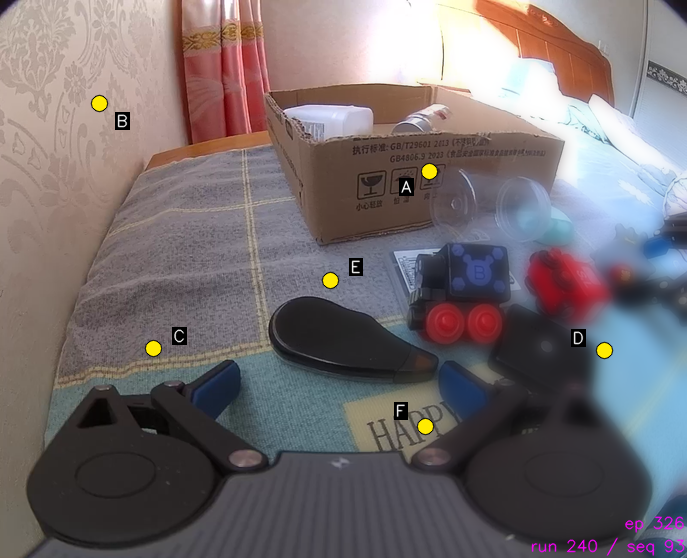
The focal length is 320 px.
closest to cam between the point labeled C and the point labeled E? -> The point labeled C.
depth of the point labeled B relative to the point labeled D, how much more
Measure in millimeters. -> 69 millimeters.
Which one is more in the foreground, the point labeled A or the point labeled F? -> The point labeled F.
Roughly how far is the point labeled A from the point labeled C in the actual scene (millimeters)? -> 208 millimeters.
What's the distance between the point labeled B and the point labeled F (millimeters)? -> 401 millimeters.
